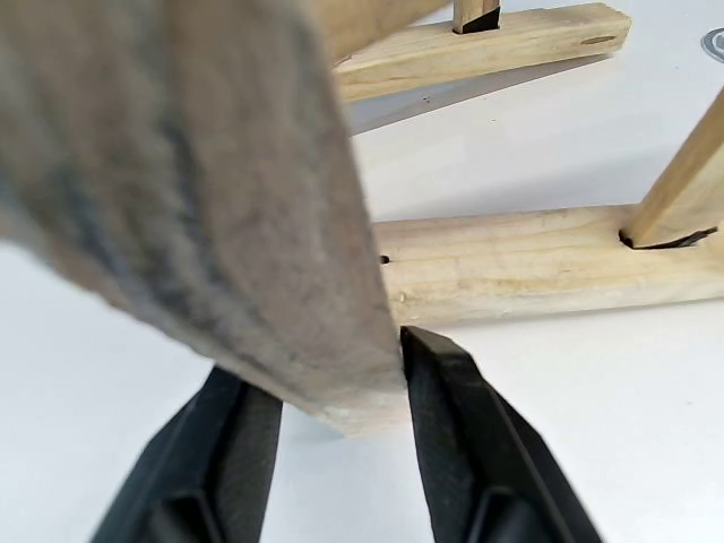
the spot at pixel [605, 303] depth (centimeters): 14
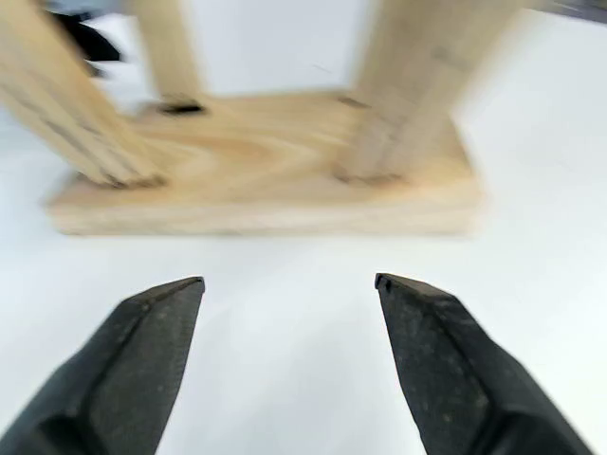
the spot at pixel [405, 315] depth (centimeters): 8
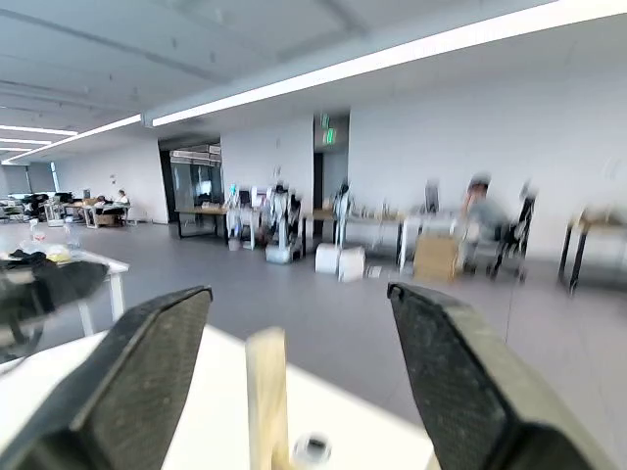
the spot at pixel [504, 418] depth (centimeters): 5
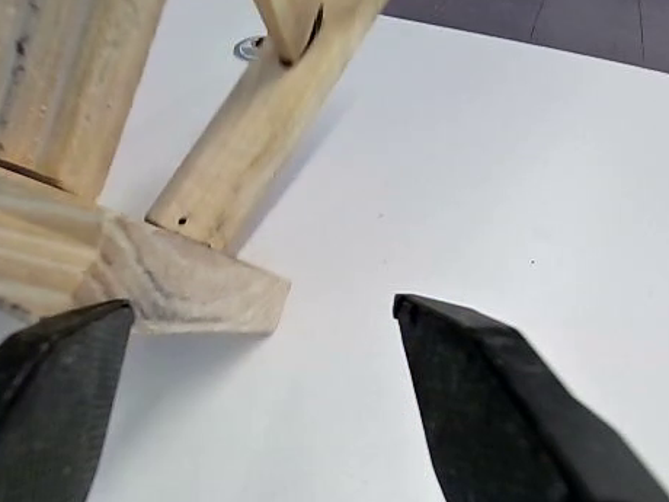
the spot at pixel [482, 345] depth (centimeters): 7
